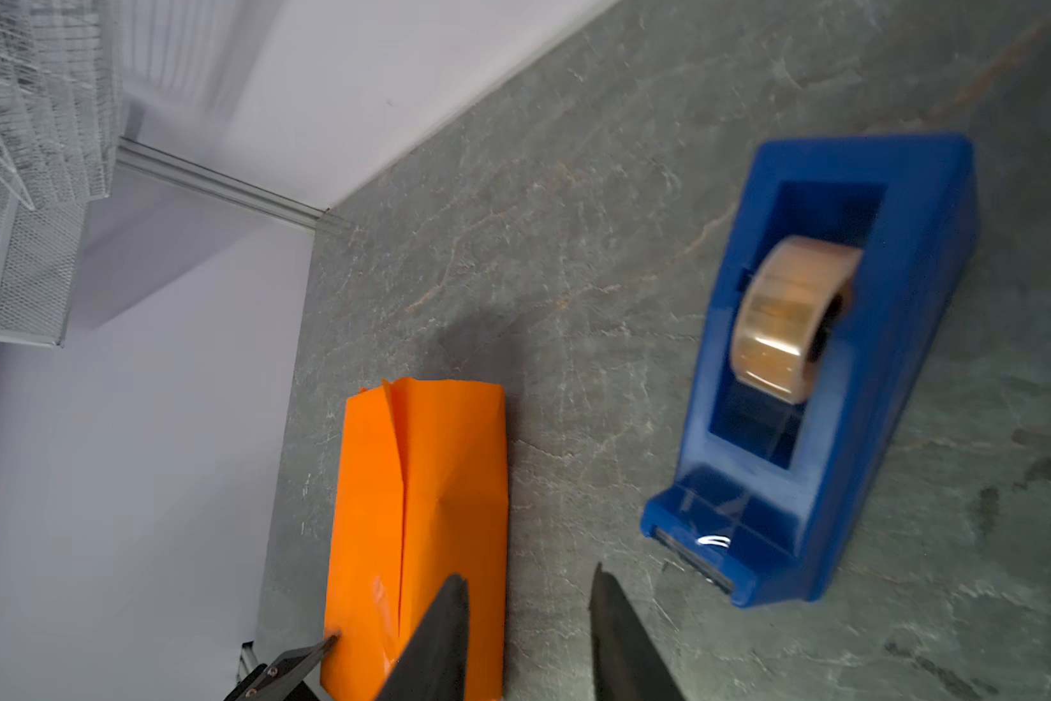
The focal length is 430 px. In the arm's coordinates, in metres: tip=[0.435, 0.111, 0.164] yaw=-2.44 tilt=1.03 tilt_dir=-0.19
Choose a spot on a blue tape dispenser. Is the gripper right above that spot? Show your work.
Blue tape dispenser: at (869, 448)
Where the gripper would land: (691, 552)
Offset right in the image ≈ 0.049 m
Offset up in the image ≈ 0.032 m
Image right, in the arm's axes = (cos(yaw), sin(yaw)) = (cos(-2.44), sin(-2.44)) = (-0.764, -0.645)
Image up, in the arm's axes = (-sin(yaw), cos(yaw)) = (0.645, -0.764)
Move = offset right × image right + offset up × image up = 0.049 × (-0.764, -0.645) + 0.032 × (0.645, -0.764) = (-0.017, -0.056) m
New position = tip + move = (0.435, 0.111) + (-0.017, -0.056) = (0.418, 0.055) m
Length of the move = √((-0.017)² + (-0.056)²) = 0.059 m
Lined up (within 0.02 m)? 0.059 ≥ 0.02, so no
